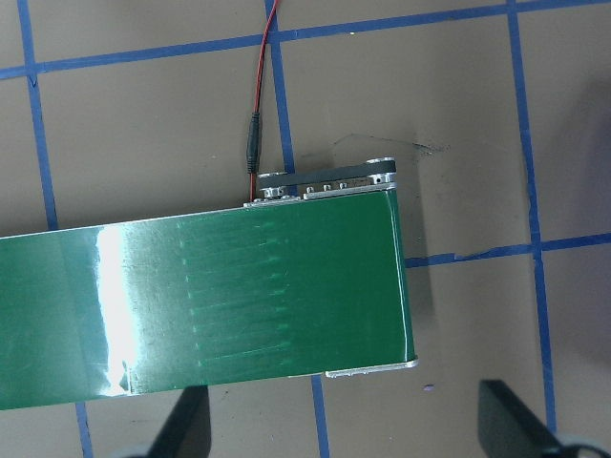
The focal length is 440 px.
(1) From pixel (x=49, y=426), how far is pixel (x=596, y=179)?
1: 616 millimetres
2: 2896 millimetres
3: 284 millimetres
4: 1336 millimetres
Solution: 1
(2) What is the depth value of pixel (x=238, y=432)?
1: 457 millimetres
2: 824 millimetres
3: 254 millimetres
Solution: 1
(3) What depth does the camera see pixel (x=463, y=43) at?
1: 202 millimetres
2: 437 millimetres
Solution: 2
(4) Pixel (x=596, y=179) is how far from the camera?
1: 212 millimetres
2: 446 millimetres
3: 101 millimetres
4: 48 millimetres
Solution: 2
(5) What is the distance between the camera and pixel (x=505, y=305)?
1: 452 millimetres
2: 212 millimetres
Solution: 1
